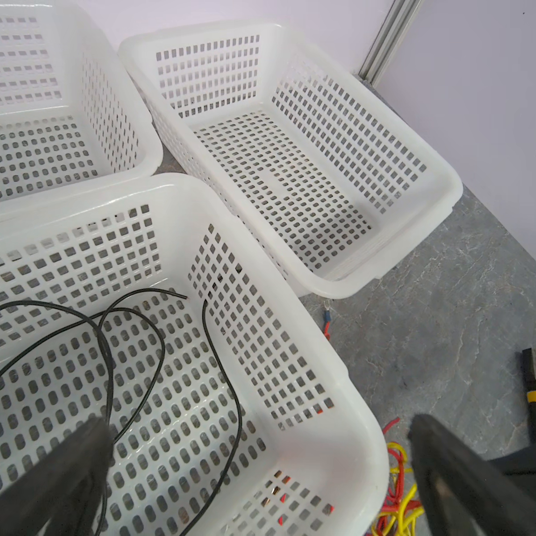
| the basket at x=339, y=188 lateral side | Right. |
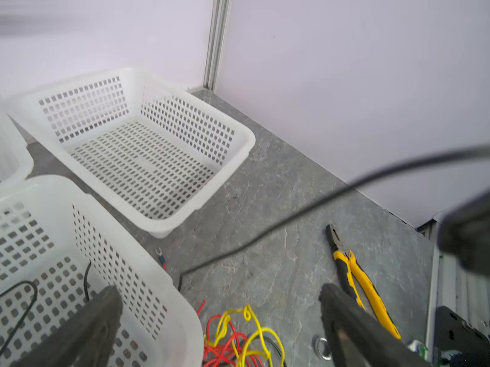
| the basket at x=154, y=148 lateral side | Left. |
